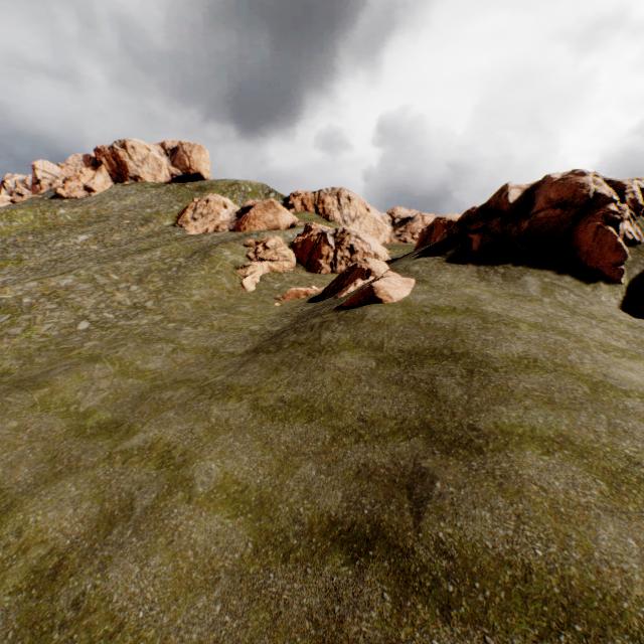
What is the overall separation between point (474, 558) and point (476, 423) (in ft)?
11.3

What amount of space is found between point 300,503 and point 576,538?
17.4 ft

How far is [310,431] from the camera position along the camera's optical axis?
9.70 meters

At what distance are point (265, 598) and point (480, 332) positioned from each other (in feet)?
33.7

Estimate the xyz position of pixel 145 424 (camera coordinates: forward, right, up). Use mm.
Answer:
(11156, -6119, -3539)

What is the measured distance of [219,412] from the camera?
11.2 m

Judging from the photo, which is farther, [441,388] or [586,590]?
[441,388]

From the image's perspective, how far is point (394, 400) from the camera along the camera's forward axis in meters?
9.98

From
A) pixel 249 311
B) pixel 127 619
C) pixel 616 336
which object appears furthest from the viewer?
pixel 249 311

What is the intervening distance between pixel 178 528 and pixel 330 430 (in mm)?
4418

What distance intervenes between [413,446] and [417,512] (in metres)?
1.95

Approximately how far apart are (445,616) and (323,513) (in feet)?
9.72

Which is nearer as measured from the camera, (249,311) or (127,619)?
(127,619)

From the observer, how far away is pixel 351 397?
34.7 ft

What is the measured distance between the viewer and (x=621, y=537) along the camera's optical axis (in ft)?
17.3

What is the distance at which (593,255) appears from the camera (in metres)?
16.2

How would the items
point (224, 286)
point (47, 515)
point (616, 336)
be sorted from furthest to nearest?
point (224, 286)
point (616, 336)
point (47, 515)

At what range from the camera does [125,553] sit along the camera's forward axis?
7.01 m

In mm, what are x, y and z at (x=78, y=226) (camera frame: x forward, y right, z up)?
(52344, -39503, 15458)

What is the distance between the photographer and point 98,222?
5412 cm

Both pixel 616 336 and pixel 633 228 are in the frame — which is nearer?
pixel 616 336

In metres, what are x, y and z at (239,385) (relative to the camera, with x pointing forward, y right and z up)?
(12.50, -3.18, -2.48)

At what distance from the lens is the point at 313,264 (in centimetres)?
3800
